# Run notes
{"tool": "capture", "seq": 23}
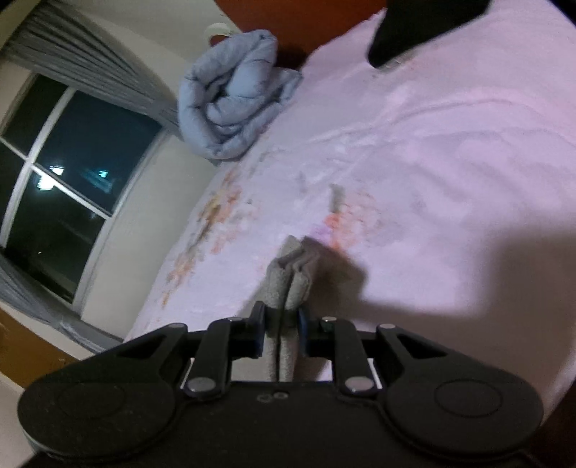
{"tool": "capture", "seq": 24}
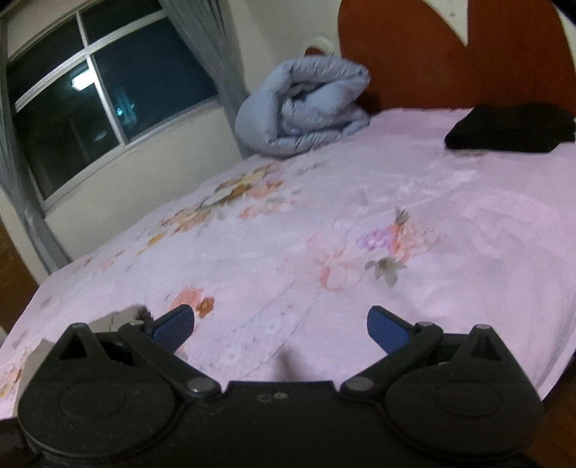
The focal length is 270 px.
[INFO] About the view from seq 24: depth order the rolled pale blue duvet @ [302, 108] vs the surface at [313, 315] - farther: The rolled pale blue duvet @ [302, 108]
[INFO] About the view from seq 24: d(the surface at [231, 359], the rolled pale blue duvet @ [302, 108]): 33 inches
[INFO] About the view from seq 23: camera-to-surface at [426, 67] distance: 9 inches
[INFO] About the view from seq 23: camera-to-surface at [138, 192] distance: 64 inches
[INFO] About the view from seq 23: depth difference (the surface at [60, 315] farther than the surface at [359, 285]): 49 inches
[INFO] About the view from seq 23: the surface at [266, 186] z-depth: 19 inches
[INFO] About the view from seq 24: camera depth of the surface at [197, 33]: 51 inches
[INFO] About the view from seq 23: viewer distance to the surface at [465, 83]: 7 inches
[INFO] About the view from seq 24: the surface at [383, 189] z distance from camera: 16 inches
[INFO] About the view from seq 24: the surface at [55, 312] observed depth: 23 inches
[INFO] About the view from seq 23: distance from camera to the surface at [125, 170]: 63 inches
